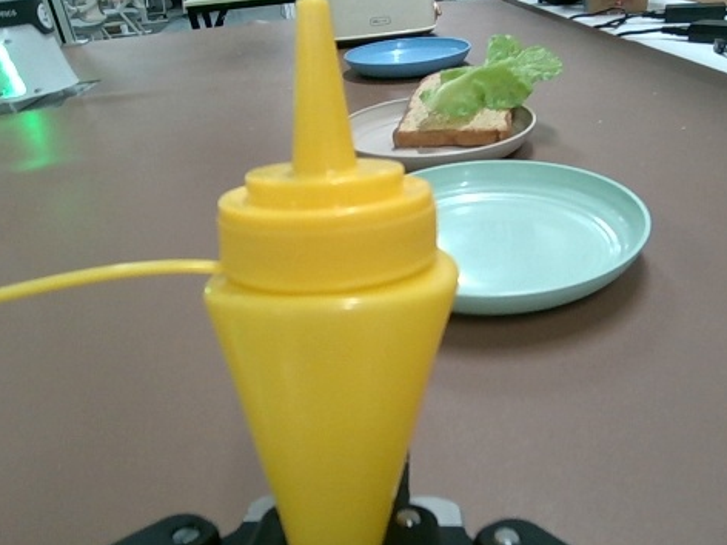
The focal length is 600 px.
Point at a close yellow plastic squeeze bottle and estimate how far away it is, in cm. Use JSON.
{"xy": [330, 297], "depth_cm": 8.2}
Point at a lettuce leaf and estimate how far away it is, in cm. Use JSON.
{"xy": [498, 85], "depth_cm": 58.9}
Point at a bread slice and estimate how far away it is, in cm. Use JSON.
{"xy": [422, 128], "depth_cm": 57.9}
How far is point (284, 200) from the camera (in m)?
0.083
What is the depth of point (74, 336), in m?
0.355
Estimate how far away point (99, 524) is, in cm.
23.6
